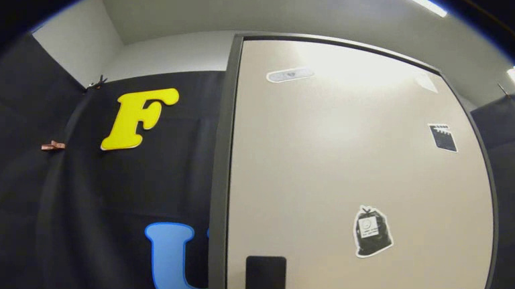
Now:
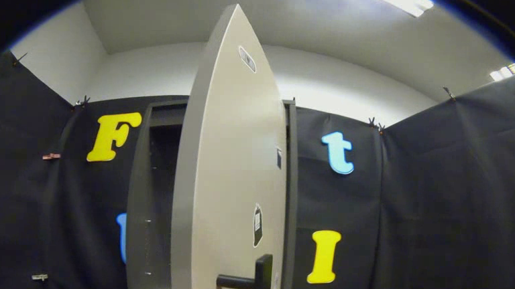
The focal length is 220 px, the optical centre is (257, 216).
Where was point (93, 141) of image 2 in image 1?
[111, 125]
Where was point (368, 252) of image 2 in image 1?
hidden
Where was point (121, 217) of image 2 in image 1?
[154, 228]
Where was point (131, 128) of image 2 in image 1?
[165, 106]
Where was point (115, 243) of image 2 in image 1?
[143, 263]
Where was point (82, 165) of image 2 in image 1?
[94, 157]
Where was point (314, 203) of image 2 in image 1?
hidden
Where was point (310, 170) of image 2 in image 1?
hidden
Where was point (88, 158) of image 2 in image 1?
[103, 146]
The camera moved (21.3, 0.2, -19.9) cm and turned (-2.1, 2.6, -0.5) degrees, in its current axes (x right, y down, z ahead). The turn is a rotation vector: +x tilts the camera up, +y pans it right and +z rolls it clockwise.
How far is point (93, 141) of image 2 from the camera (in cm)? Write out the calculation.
Match in image 1: (111, 125)
Lens distortion: too large to triangulate
Estimated depth ≈ 76.4 cm
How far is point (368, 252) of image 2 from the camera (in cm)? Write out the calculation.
Match in image 1: hidden, so can't triangulate
Estimated depth ≈ 112.6 cm
